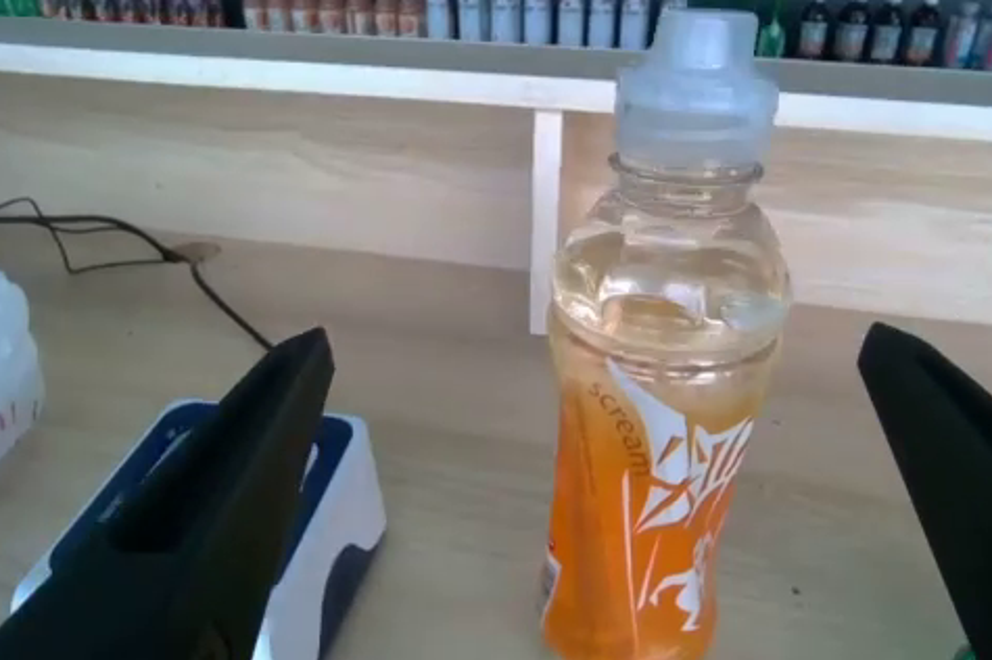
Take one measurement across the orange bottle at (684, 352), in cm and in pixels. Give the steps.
Real span ~ 5.9 cm
Endpoints: (551, 350), (774, 355)
Span in pixels = sqrt((774 - 551)**2 + (355 - 350)**2) = 223 px
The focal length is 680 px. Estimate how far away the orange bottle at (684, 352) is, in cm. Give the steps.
Distance = focal length * real span / span in pixels = 680 * 5.9 / 223 = 18.0 cm
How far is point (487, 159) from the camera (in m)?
0.478
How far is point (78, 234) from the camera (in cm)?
58.9
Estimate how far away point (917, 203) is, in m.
0.467
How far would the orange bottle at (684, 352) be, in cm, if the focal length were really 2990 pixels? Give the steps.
Distance = focal length * real span / span in pixels = 2990 * 5.9 / 223 = 79.1 cm
